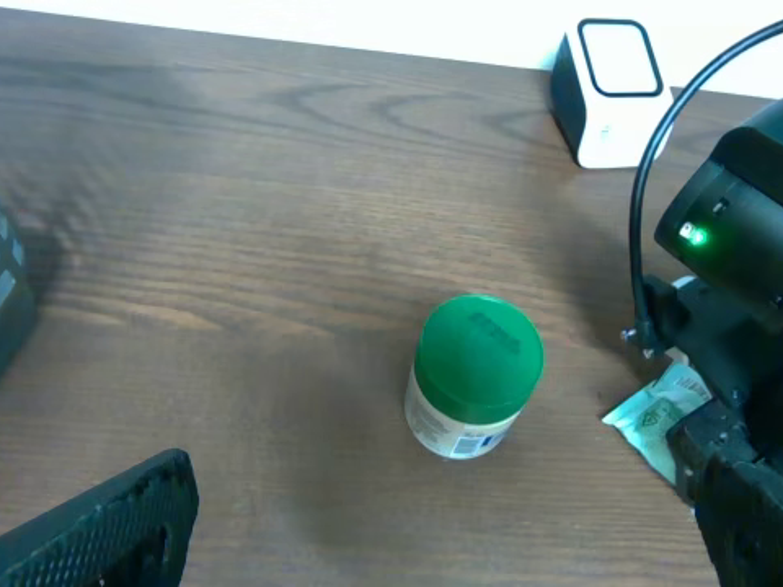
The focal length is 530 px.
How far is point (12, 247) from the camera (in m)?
0.297
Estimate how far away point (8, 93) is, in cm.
44.8
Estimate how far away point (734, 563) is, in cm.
8.5
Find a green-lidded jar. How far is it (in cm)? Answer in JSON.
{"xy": [477, 372], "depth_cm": 26.5}
